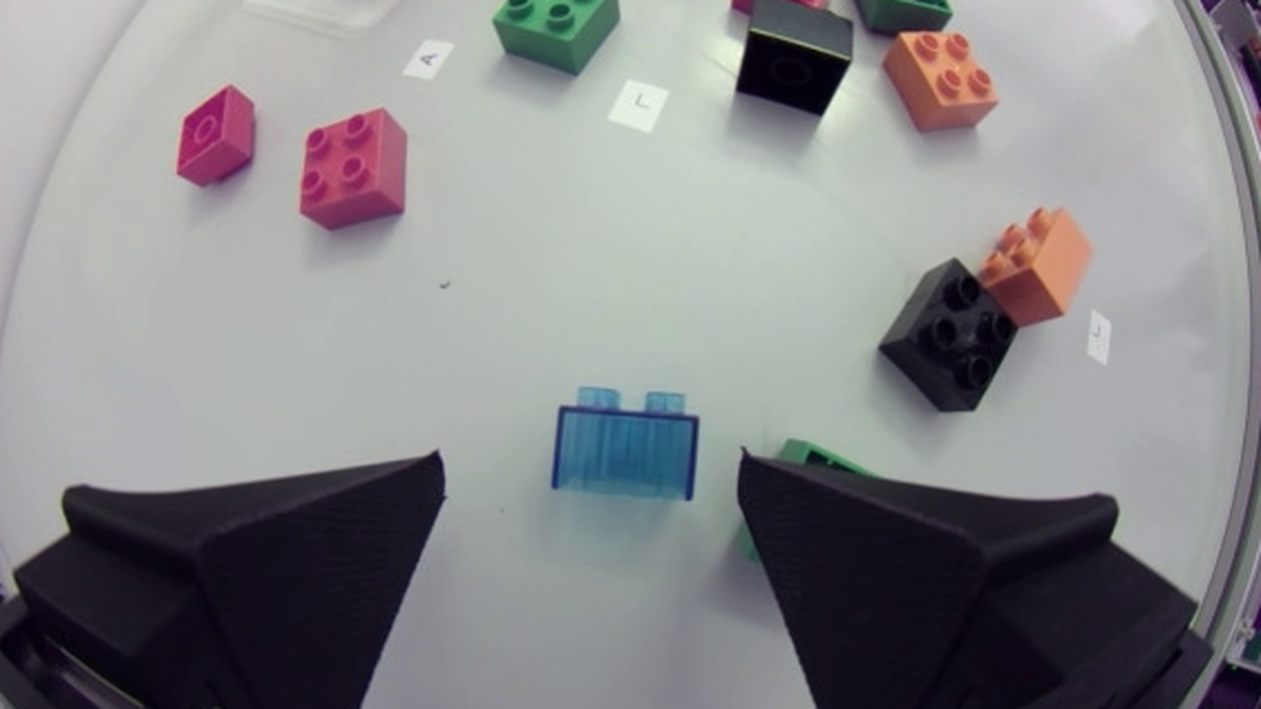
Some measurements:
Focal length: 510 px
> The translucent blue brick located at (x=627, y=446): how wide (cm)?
1.9 centimeters
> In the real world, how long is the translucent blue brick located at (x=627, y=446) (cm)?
3.1 centimeters
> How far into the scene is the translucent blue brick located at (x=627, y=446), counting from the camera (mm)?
108 millimeters
